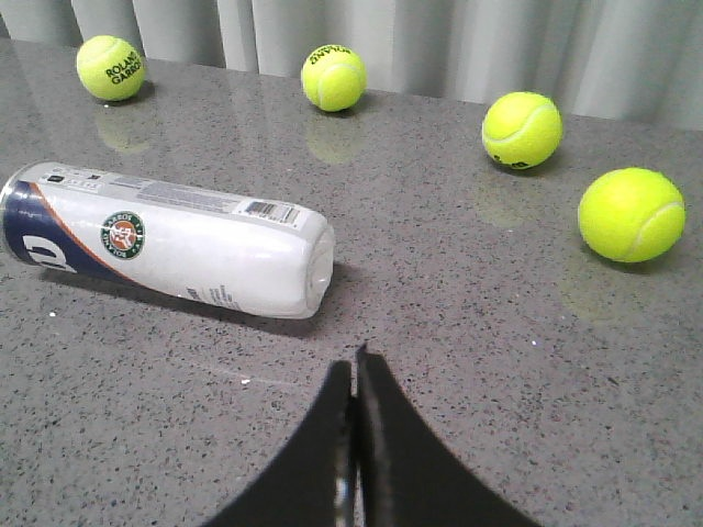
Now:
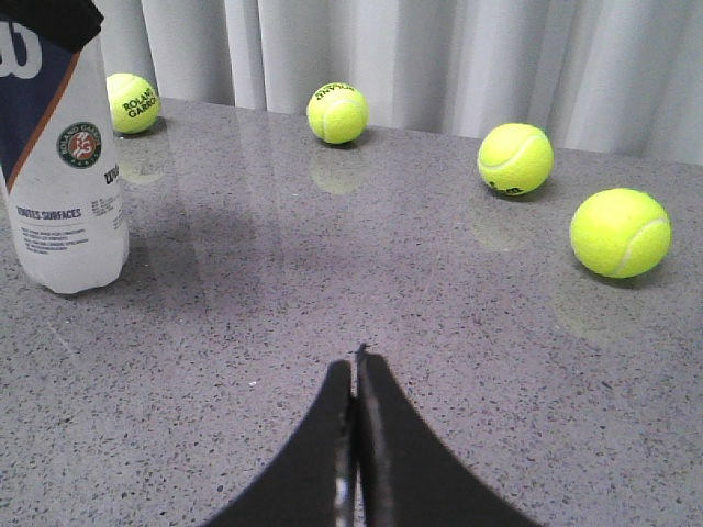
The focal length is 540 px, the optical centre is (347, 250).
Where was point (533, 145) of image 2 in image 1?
[540, 116]
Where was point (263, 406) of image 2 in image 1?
[256, 407]
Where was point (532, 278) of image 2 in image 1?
[537, 262]
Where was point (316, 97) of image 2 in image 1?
[311, 61]
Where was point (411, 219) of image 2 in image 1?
[411, 196]
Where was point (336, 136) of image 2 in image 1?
[332, 104]
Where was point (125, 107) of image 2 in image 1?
[108, 73]
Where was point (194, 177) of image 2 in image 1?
[184, 150]
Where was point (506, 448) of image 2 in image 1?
[508, 451]
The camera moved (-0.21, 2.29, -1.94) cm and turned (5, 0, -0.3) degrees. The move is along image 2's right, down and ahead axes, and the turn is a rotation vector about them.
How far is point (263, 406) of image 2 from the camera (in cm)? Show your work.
Same point in image 1: (256, 407)
Lens distortion: small
Corrected for the turn = (256, 407) rotated by (-5, 0, 0.3) degrees = (252, 459)
Parallax in y = 459 − 406 = 53 px
Pixels from centre = 459 − 250 = 209 px
Depth = (focal length × move down − pixels from centre × move ahead) / parallax = (540 × 2.29 − 209 × (-1.94)) / 53 = (1236.6 − (-405.46)) / 53 = 1642.06 / 53 = 31.0 cm
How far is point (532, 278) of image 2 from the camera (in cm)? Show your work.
Same point in image 1: (537, 262)
Lens distortion: small
Corrected for the turn = (537, 262) rotated by (-5, 0, 0.3) degrees = (538, 310)
Parallax in y = 310 − 278 = 32 px
Pixels from centre = 310 − 250 = 60 px
Depth = (focal length × move down − pixels from centre × move ahead) / parallax = (540 × 2.29 − 60 × (-1.94)) / 32 = (1236.6 − (-116.4)) / 32 = 1353 / 32 = 42.3 cm
